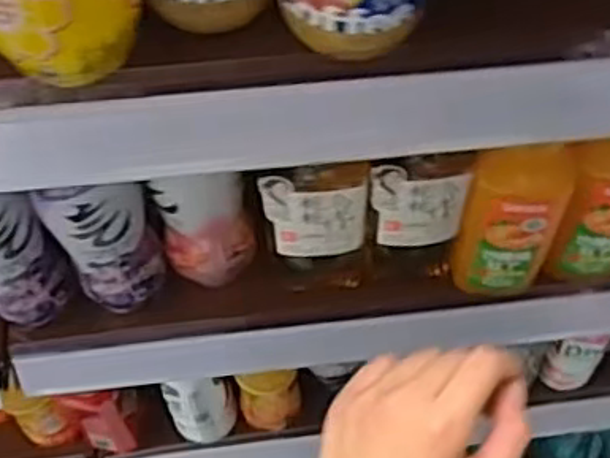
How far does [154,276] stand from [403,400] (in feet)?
1.032

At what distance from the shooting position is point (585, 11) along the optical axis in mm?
587

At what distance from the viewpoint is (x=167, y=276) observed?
67.1 centimetres

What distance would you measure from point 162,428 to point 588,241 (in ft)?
1.638

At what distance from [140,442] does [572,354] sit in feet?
1.503

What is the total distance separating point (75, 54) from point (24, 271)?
0.893 feet

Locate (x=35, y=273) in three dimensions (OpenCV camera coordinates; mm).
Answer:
(-185, 30, 620)

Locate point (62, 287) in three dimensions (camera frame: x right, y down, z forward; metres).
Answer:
(-0.173, 0.042, 0.646)

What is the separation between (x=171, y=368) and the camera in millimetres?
812

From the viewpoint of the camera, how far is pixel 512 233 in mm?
589

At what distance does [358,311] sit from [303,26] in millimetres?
376

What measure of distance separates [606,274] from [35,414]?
0.566m

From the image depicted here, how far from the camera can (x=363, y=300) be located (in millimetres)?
727

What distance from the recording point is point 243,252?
65.9 centimetres

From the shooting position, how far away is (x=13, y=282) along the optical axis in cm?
61.5

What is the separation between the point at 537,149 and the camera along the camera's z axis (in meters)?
0.556

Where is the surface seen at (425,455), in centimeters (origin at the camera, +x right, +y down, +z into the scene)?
(5.1, 9.6, 37.3)

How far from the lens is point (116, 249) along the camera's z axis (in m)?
0.595
